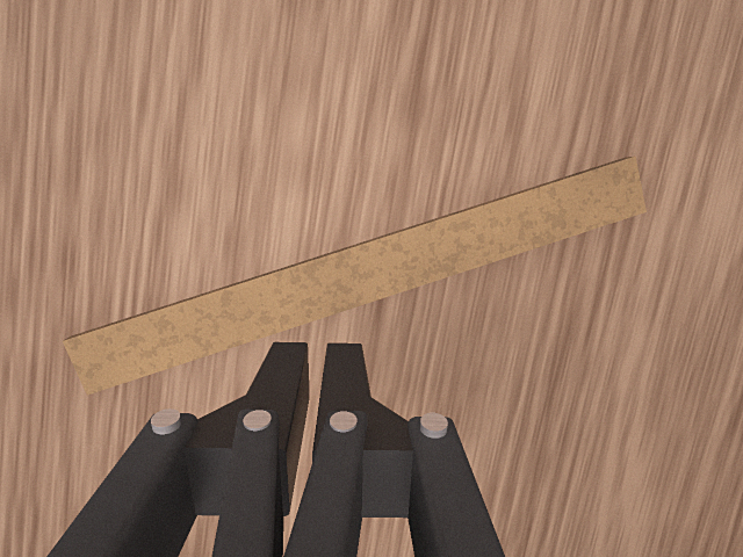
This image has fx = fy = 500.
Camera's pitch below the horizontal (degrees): 78°
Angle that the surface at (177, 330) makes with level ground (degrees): 0°
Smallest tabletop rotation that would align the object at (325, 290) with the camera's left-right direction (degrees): 17°
